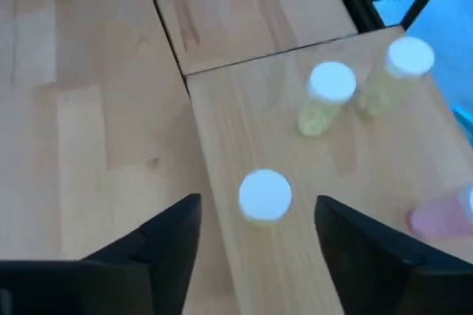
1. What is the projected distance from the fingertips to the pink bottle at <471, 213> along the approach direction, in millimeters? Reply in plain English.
Ignoring sideways offset, the pink bottle at <471, 213> is ahead of the fingertips along the approach axis by 24mm.
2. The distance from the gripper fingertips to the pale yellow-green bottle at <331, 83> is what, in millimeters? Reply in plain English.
Measured at the fingertips, my distance to the pale yellow-green bottle at <331, 83> is 95mm.
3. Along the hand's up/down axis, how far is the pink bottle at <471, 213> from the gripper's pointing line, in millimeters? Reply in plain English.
The TCP, moving up or down in the tool frame to center on the pink bottle at <471, 213>, needs to go 15mm down.
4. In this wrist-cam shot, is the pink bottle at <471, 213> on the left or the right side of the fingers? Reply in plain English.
To center on the pink bottle at <471, 213>, the arm must translate right.
